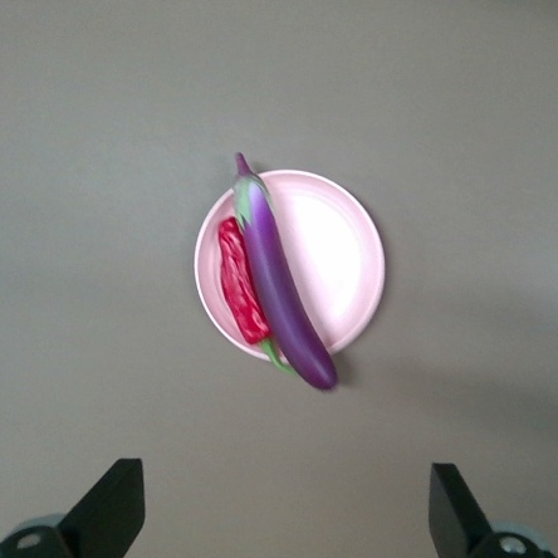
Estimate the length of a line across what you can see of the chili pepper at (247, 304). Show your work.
Physical size: about 14.0 cm
Edge pixels: (219, 227), (265, 352)
Apparent size = sqrt((265 - 219)^2 + (352 - 227)^2) = 133 px
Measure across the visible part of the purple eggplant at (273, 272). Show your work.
Physical size: about 22.2 cm
Edge pixels: (237, 177), (317, 387)
Apparent size = sqrt((317 - 237)^2 + (387 - 177)^2) = 225 px
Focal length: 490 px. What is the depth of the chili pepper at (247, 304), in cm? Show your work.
Depth = focal length * physical size / apparent size = 490 * 14.0 / 133 = 51.6 cm
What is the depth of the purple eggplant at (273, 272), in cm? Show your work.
Depth = focal length * physical size / apparent size = 490 * 22.2 / 225 = 48.3 cm
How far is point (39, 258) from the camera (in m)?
0.56
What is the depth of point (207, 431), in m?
0.56
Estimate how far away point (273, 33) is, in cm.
50.3
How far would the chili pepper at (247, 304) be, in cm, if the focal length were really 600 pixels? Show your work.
Depth = focal length * physical size / apparent size = 600 * 14.0 / 133 = 63.2 cm
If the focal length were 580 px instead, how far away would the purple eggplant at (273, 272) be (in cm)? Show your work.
Depth = focal length * physical size / apparent size = 580 * 22.2 / 225 = 57.2 cm
